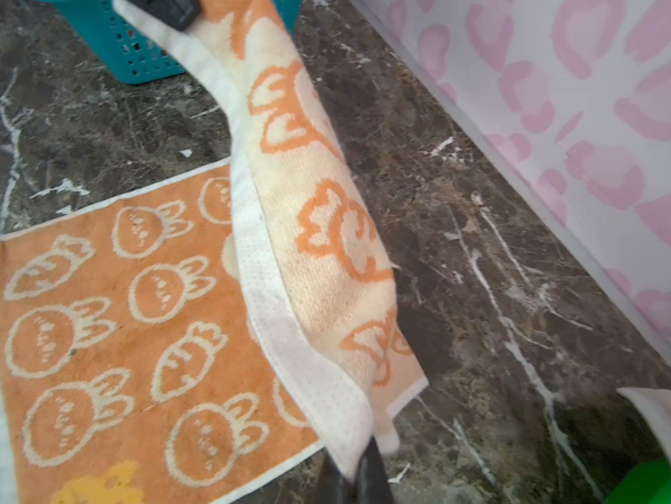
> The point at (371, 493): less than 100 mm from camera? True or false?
true
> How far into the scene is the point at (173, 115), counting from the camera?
Around 358 mm.
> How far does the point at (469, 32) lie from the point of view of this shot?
Estimated at 378 mm.
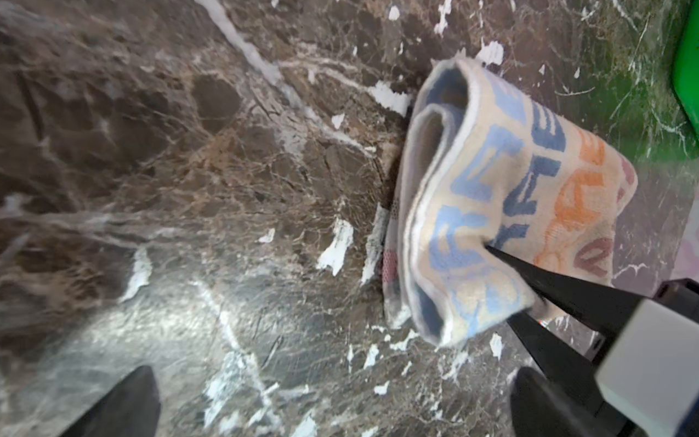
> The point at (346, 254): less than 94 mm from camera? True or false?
false
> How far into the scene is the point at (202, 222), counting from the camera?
Around 125 mm.
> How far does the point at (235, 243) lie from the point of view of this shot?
Estimated at 135 mm.
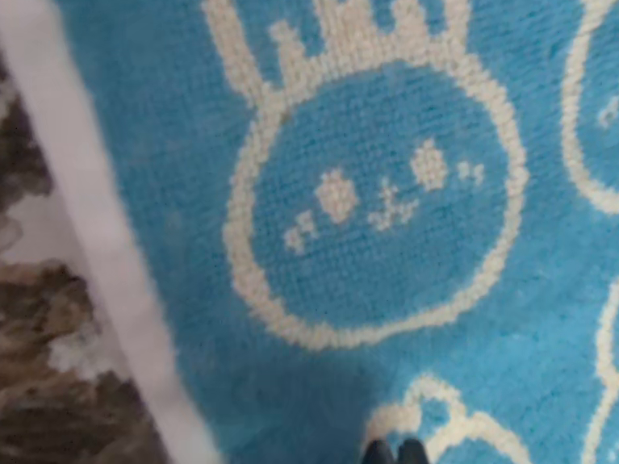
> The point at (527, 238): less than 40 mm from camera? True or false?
false
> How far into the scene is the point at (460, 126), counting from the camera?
Around 88 mm.
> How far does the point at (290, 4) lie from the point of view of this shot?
Estimated at 76 mm.
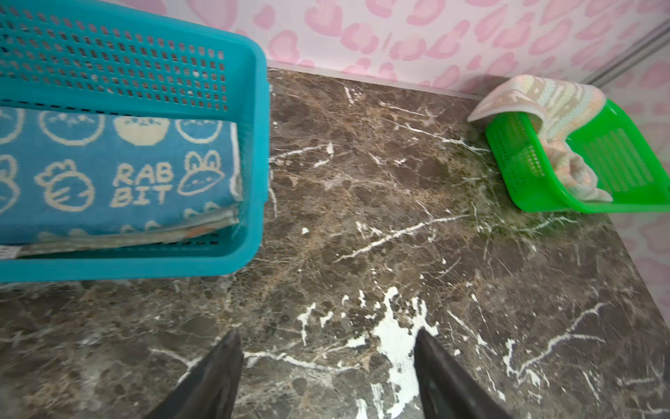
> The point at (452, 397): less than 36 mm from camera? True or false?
false
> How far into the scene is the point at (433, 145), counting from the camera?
Around 467 mm.
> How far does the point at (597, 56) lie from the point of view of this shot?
Estimated at 554 mm.
